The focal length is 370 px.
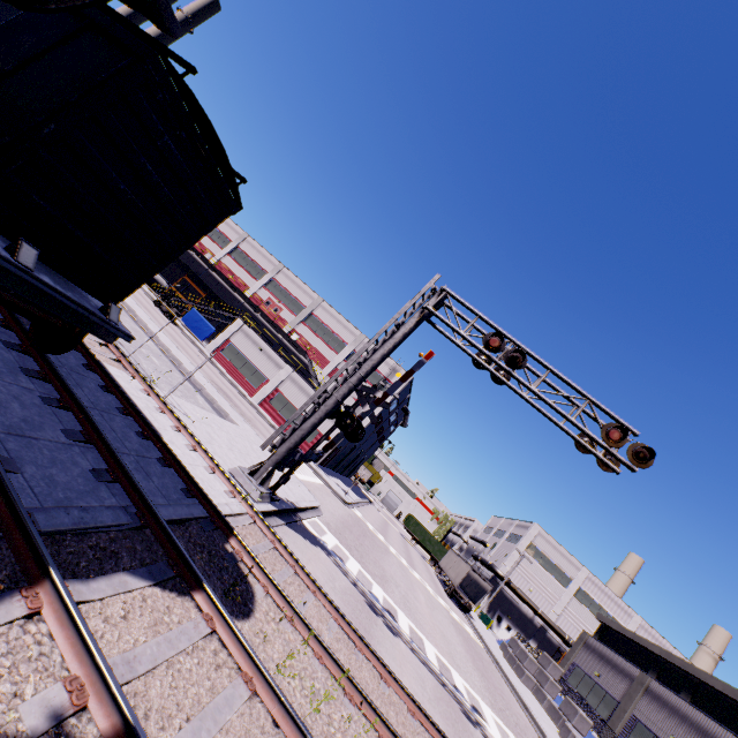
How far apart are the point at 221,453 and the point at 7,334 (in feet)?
20.9

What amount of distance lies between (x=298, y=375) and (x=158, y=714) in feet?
115

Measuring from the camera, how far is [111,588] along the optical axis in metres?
4.04

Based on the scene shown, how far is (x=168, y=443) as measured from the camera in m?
8.79

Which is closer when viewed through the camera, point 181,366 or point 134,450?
point 134,450

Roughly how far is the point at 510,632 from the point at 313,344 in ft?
154

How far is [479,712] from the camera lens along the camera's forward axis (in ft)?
42.4

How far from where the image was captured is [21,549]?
11.2 ft

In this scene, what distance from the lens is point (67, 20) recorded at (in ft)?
19.0

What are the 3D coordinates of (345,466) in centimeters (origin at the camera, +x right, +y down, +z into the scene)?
(-359, 1480, 5606)

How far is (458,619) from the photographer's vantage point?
29984 millimetres

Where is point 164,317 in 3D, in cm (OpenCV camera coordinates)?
(-1898, -476, 3422)

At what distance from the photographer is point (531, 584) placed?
51375 mm

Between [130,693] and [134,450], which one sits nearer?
[130,693]

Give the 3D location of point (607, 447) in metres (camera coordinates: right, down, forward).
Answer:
(6.77, 2.25, 10.49)

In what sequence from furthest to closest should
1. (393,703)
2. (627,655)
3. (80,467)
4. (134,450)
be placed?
(627,655) > (393,703) > (134,450) > (80,467)

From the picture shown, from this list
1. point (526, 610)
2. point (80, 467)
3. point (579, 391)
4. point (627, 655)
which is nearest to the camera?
point (80, 467)

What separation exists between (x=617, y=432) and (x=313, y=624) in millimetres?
9165

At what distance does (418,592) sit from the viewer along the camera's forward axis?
24219 millimetres

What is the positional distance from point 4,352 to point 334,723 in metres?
7.86

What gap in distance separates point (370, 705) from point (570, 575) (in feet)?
190

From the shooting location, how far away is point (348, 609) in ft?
34.6

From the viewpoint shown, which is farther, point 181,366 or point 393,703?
point 181,366
